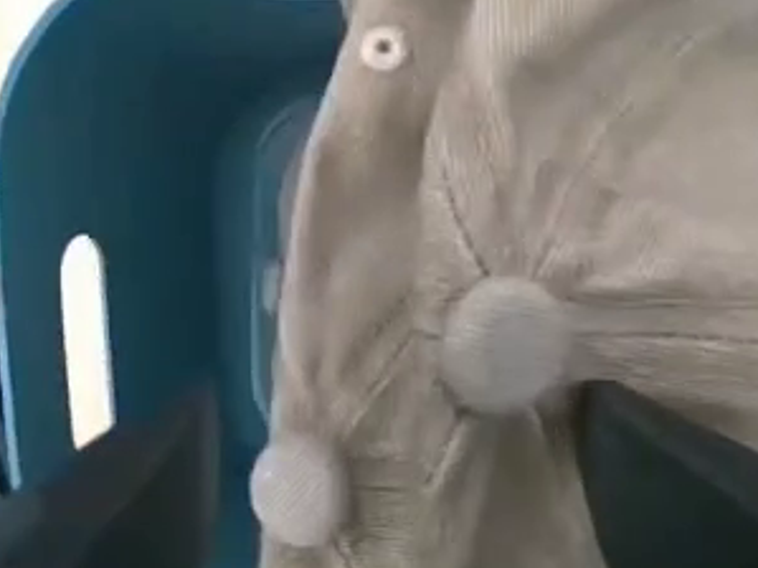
The fabric button at (503, 351) has a width of 16 millimeters.
From the camera's viewpoint, the farther of the blue bin at (171, 69) and the fabric button at (503, 351) is the blue bin.
Measured in 3D, the distance from the tan hat at (690, 176) to the blue bin at (171, 69) is 151 millimeters.
In this image, the depth of the tan hat is roughly 110 millimeters.
